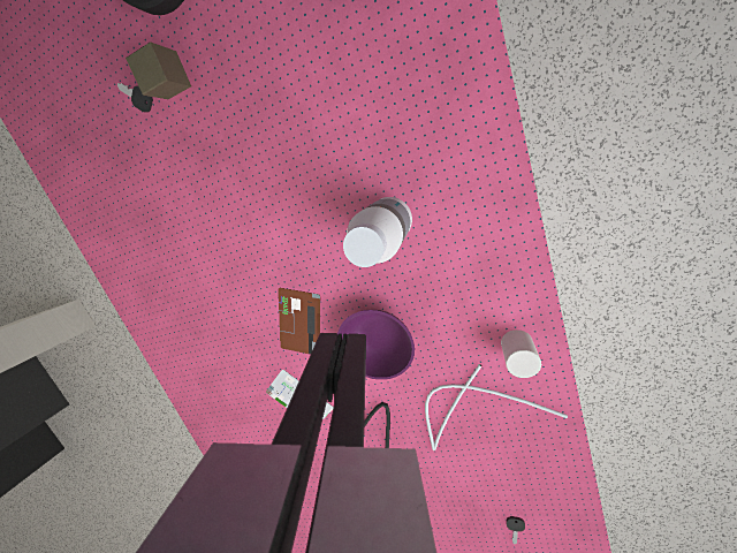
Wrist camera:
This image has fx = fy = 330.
Pick the farther one: pixel [694, 207] or the bowl at [382, 342].
Answer:
Pixel [694, 207].
Which is closest to the camera between the key at [137, 97] and the bottle at [377, 232]?
Answer:
The bottle.
What distance is pixel [724, 421] from the camera at, in meters?
Answer:
About 0.966 m.
Camera distance of the card at [298, 319], in meters?
Answer:
About 0.406 m.
